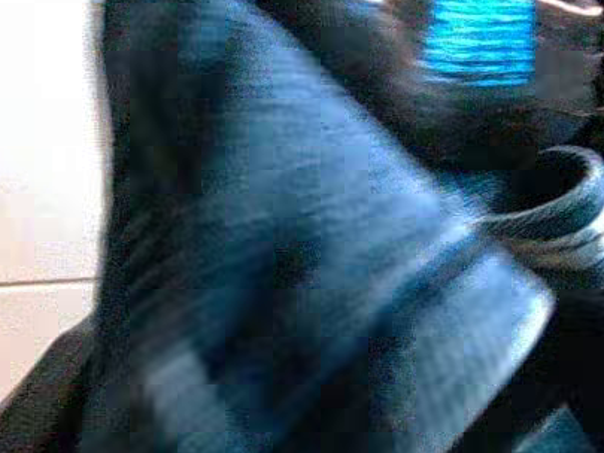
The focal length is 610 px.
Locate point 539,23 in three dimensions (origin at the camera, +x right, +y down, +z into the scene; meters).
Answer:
(0.034, -0.029, 0.087)

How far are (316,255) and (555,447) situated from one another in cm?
6.0

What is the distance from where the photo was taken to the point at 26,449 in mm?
62

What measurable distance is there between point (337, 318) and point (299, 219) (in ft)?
0.03

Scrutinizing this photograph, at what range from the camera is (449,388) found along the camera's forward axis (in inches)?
2.34

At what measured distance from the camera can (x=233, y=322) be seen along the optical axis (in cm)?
6.1

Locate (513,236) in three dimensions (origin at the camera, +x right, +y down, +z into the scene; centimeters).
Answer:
(2.9, 0.1, 8.3)

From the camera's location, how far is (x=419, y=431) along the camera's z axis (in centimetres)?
5.7

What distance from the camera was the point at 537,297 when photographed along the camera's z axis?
0.07 metres

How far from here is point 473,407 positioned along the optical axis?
0.199 ft

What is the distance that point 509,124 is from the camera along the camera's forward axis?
8.6 centimetres

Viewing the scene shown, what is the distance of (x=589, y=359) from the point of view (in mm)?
80

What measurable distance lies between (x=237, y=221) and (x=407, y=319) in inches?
0.75

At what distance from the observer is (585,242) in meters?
0.08

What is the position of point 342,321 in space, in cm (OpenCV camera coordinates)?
(0.4, 0.9, 5.8)
